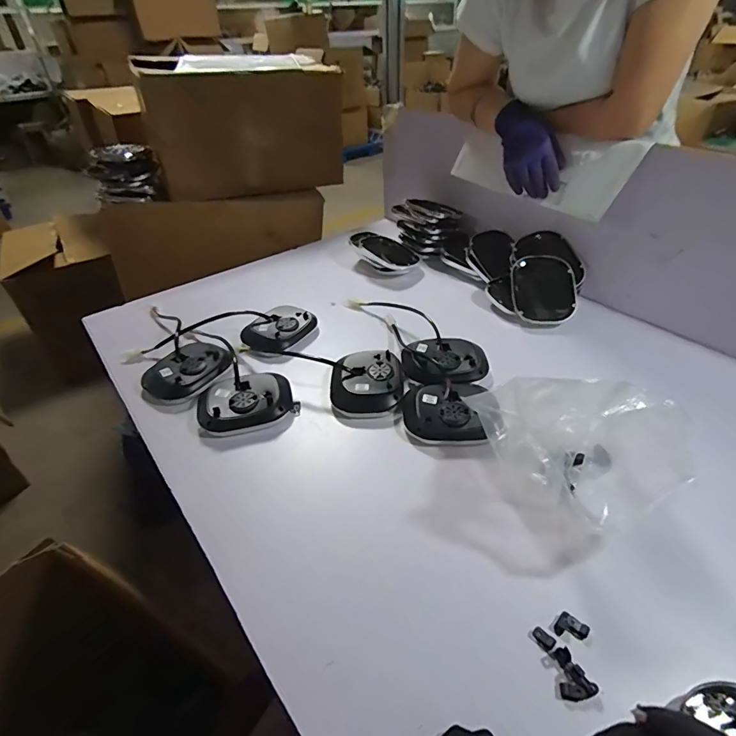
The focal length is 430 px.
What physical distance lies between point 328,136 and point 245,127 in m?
0.229

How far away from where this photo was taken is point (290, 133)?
1.202 metres

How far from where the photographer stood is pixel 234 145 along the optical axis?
1206 mm

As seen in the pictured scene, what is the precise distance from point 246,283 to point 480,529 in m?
0.776

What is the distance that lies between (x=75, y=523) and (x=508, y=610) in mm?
1440

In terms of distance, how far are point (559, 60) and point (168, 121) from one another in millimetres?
959

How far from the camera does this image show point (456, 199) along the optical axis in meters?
1.165

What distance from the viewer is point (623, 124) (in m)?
0.703

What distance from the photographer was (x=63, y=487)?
140.9cm

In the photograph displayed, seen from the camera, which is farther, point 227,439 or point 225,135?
point 225,135

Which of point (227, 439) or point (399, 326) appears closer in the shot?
point (227, 439)

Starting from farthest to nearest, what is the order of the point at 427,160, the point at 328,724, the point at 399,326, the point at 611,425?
the point at 427,160
the point at 399,326
the point at 611,425
the point at 328,724

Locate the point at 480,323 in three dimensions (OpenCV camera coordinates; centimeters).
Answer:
(21.8, -8.7, 83.5)

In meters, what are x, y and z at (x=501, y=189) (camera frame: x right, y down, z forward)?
(0.279, -0.372, 0.892)

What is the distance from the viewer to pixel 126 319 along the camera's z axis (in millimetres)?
881

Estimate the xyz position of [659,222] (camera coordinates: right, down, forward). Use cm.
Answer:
(49.6, -24.8, 73.1)

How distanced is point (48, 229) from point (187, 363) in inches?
68.51

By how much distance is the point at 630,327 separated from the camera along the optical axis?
31.49 inches

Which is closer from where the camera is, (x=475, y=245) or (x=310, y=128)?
(x=475, y=245)

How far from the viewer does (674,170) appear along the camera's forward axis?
686 millimetres

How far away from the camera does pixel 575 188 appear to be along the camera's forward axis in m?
0.754

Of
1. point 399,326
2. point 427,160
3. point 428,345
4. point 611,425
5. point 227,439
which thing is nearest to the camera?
point 611,425

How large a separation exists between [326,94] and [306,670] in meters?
1.268
